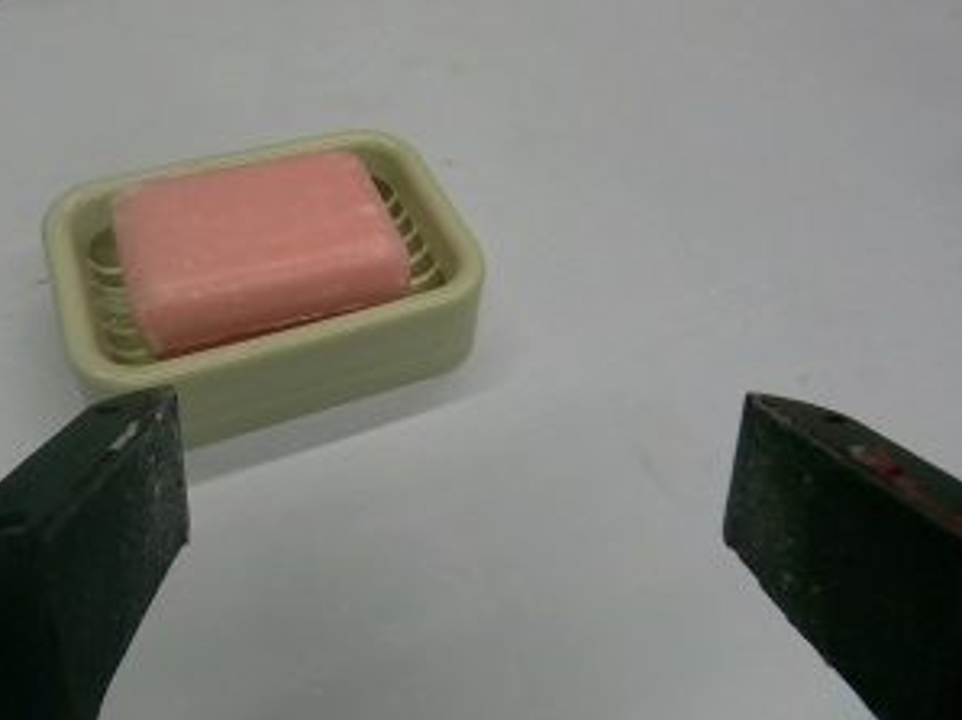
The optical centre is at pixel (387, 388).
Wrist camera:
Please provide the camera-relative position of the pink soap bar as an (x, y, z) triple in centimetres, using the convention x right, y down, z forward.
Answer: (-3.4, -3.7, 18.8)
